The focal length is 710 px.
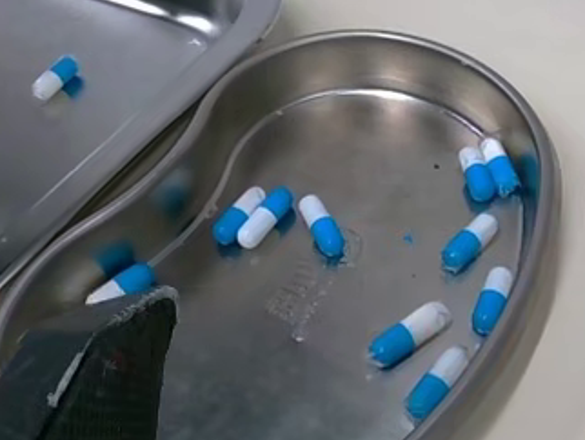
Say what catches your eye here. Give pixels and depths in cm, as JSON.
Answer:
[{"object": "steel kidney dish", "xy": [282, 424], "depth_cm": 17.2}]

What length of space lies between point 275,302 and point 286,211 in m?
0.033

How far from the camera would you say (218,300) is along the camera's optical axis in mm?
200

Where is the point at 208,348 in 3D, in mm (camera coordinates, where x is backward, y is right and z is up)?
(-190, -22, -34)

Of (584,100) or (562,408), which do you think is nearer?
(562,408)

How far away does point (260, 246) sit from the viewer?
212mm

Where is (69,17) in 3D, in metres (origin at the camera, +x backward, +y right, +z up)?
(-0.307, -0.092, 0.084)

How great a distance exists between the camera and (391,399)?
173 millimetres

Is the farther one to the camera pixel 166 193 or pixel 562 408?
pixel 166 193

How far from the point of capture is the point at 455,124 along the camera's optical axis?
23.0cm

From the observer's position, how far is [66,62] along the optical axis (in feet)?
0.907

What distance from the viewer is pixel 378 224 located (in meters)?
0.213

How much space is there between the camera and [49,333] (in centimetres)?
7.9

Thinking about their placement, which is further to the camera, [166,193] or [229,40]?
[229,40]

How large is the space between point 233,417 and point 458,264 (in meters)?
0.073

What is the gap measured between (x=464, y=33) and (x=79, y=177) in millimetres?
150

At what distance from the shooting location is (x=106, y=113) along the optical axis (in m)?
0.263

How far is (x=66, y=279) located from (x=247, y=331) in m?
0.051
